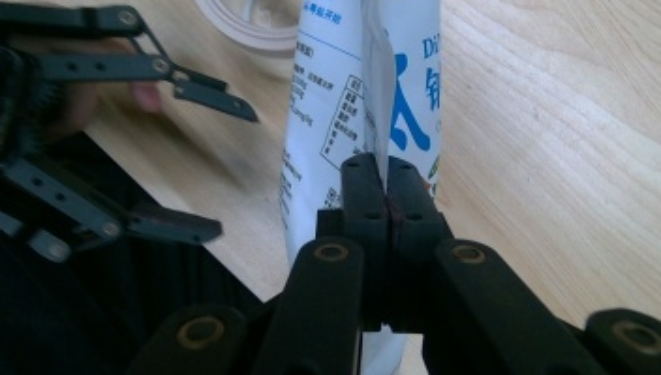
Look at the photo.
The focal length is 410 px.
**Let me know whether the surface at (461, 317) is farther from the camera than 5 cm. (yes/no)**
Yes

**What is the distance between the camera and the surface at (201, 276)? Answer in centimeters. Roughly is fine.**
34 cm

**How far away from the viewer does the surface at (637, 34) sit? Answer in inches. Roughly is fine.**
10 in

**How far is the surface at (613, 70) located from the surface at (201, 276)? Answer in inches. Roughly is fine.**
13 in

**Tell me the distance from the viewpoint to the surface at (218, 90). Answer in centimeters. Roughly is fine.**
19 cm

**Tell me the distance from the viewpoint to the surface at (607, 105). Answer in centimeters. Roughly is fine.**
25 cm

